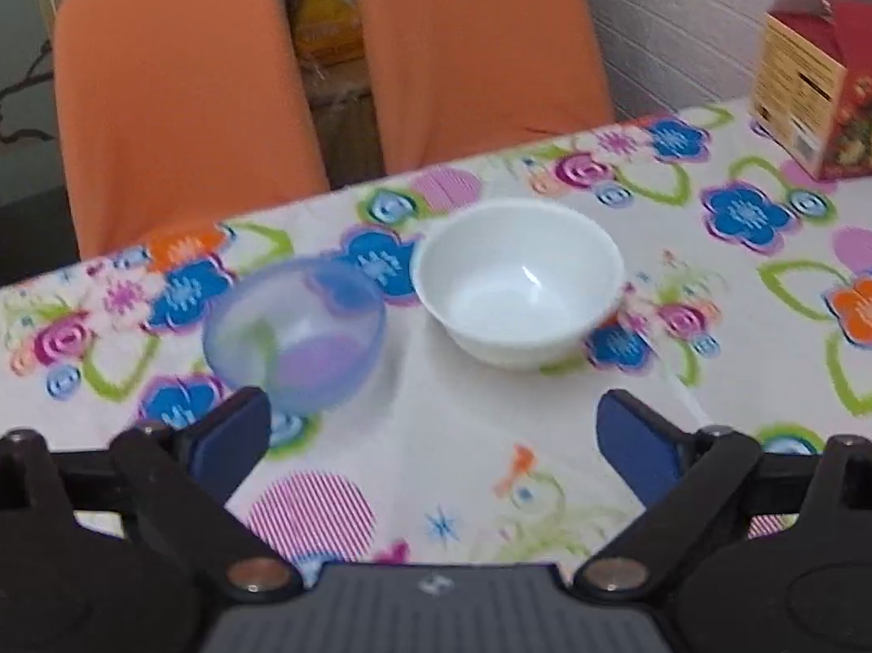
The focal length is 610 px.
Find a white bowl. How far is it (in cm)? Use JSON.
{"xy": [517, 280], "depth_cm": 38.3}
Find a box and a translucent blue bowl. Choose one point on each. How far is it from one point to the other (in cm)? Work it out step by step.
Box: at (871, 88), depth ≈ 39.3 cm
Translucent blue bowl: at (295, 332), depth ≈ 36.3 cm
Gap in the image plane ≈ 47.6 cm
Depth gap = 39.3 − 36.3 = 3.0 cm
Straight-line distance = √(gap in the image plane² + depth gap²) = √(47.6² + 3.0²) = 47.7 cm
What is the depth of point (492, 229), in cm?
37.2
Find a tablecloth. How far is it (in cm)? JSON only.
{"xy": [788, 293], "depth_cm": 36.1}
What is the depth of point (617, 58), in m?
1.109
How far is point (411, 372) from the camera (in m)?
0.337
